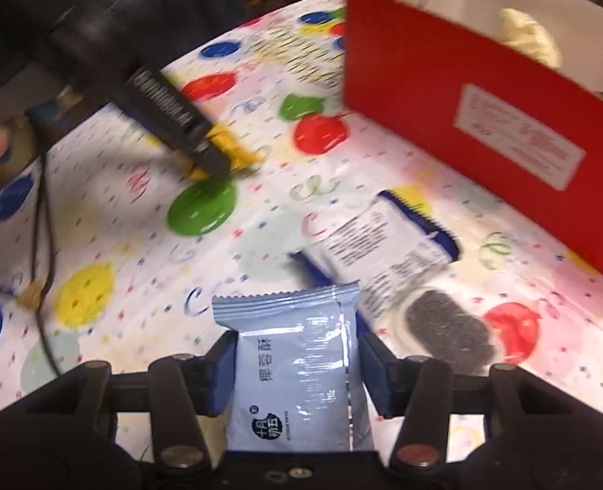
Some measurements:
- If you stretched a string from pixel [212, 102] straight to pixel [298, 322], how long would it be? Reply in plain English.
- My estimate is 25.4 centimetres.
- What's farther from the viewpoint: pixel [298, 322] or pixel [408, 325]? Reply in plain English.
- My answer is pixel [408, 325].
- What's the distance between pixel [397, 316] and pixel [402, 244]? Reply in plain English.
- roughly 3.9 centimetres
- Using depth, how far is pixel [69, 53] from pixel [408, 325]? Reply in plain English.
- Roughly 20.0 centimetres.
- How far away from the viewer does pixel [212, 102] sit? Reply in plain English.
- Somewhere near 32.7 centimetres.
